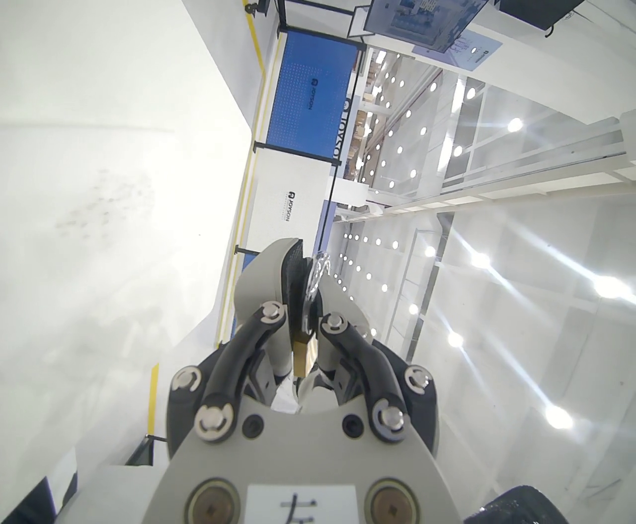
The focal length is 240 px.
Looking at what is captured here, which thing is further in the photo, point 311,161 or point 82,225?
point 311,161

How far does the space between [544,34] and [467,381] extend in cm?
804.9

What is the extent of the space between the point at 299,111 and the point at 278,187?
3.371ft

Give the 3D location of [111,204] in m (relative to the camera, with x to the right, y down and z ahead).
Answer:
(-0.228, -0.068, 0.264)

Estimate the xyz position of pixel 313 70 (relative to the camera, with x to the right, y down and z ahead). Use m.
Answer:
(0.057, -2.528, 3.019)

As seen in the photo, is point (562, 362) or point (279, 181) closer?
point (279, 181)

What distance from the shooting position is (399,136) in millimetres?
9177

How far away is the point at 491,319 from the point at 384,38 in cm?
721.3

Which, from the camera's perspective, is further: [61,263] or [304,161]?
[304,161]

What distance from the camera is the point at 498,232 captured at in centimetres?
643.8

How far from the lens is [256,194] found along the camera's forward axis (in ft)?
10.863

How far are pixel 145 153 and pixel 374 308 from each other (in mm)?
10444

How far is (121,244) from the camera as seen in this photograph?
11.76 inches

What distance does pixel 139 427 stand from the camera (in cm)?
171.9

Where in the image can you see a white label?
[300, 512]

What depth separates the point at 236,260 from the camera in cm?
344.3

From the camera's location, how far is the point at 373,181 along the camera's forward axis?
1082.5 centimetres

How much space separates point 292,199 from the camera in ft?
10.881
